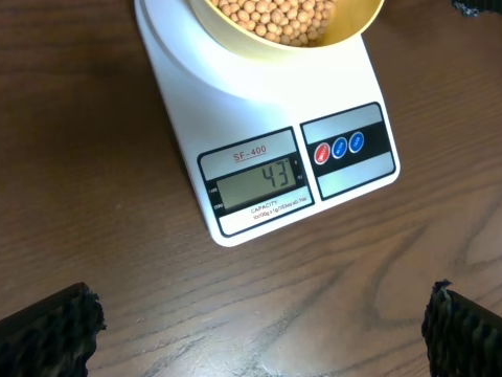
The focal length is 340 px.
Measured from the fingertips, the scale at pixel column 273, row 115 is 15 centimetres away.
